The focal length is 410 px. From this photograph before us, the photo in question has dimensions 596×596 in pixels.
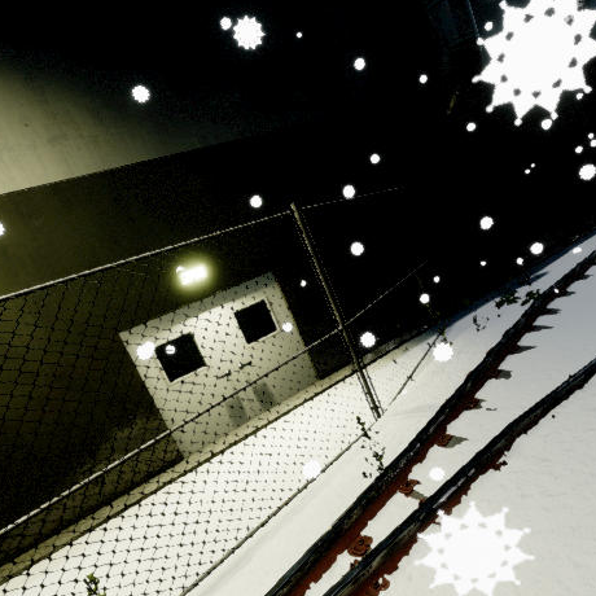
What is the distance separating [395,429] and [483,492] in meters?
1.72

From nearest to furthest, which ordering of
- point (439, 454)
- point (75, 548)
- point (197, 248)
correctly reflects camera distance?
point (439, 454), point (75, 548), point (197, 248)

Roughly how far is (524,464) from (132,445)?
613 centimetres

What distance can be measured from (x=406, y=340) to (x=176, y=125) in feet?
20.1

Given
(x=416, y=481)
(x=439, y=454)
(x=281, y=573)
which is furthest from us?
(x=439, y=454)

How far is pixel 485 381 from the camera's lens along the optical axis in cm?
493

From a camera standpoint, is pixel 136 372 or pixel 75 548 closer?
pixel 75 548

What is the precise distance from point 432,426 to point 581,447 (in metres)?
1.38

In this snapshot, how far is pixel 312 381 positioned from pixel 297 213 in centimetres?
435

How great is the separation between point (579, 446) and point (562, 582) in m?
1.34

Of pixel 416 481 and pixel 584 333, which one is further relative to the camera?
pixel 584 333

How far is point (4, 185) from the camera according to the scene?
6.81 m

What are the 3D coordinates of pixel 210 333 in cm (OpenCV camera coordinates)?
(-159, 71, 786)

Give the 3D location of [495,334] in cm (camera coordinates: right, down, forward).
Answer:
(319, 61, 637)

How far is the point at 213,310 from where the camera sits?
26.0 feet

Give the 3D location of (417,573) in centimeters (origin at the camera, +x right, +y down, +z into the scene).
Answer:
(84, 193, 266)

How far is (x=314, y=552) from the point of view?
3059 millimetres

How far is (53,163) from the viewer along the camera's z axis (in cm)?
711

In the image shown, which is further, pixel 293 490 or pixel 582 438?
pixel 293 490

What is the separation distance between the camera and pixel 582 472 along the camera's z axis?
2.88 metres

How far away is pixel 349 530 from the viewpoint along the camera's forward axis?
329 centimetres

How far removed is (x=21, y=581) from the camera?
561 centimetres

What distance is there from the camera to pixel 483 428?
4023 mm
